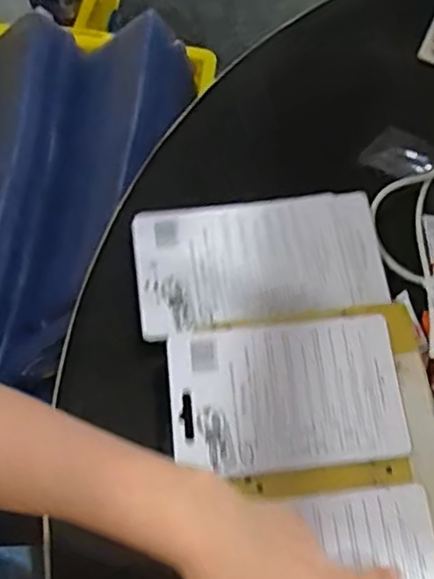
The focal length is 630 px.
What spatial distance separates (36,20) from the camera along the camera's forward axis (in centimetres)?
75.5

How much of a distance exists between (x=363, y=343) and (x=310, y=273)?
0.080 metres

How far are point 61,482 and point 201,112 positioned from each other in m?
0.430

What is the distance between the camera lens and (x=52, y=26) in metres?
0.754

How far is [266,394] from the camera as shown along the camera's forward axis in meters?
0.448

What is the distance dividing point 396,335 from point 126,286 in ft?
0.715

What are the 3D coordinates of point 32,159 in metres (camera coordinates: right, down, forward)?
(-0.185, -0.126, 0.701)

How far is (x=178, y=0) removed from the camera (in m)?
1.836

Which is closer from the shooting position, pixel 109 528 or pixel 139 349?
pixel 109 528

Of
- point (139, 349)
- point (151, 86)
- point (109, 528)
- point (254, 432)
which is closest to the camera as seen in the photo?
point (109, 528)

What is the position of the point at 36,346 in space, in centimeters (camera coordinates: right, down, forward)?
(-16.5, 5.6, 60.3)

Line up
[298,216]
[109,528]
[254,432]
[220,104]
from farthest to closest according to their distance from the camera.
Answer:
1. [220,104]
2. [298,216]
3. [254,432]
4. [109,528]

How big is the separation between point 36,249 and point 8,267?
0.036 meters

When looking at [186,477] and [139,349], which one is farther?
[139,349]

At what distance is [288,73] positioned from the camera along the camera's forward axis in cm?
65.5

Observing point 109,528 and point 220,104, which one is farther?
point 220,104

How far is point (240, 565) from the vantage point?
0.939 feet

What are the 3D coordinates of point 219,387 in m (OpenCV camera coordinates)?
(0.002, 0.072, 0.451)

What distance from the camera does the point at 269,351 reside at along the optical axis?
1.527ft

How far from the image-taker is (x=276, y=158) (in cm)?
65.3

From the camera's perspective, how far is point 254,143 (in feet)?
2.130

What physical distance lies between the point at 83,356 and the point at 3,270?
0.193 metres
